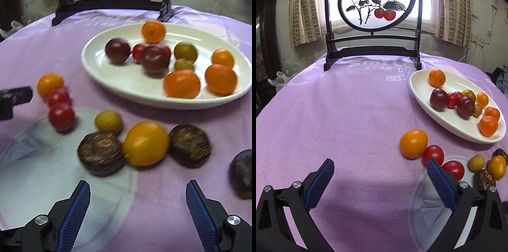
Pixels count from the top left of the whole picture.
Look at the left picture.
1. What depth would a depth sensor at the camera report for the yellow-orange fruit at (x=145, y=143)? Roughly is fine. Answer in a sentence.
The yellow-orange fruit at (x=145, y=143) sits about 15cm away.
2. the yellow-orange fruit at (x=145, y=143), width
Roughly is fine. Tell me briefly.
Roughly 4cm.
